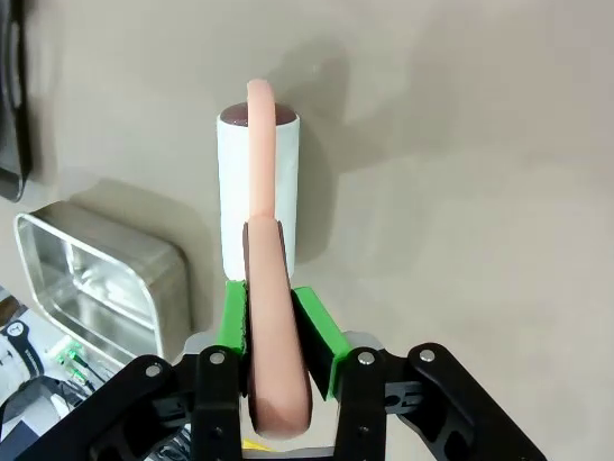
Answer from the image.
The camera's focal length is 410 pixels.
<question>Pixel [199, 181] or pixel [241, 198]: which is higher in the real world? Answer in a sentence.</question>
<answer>Pixel [241, 198] is higher.</answer>
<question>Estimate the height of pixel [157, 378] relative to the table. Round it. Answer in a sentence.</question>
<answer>Its height is 7 inches.</answer>
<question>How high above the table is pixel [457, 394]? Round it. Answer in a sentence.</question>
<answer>Its height is 6 inches.</answer>
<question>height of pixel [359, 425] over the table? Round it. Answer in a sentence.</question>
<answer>Its height is 6 inches.</answer>
